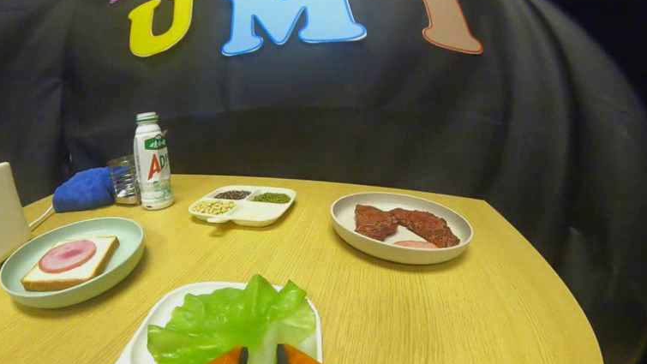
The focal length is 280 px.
From where the picture was taken, the blue mitt near <84, 189> is about 16.8 inches away.
From where the picture was taken, the teal plate near <124, 262> is about 8.4 inches away.
From where the picture was taken, the spot at <424, 359> is about 6.3 inches away.
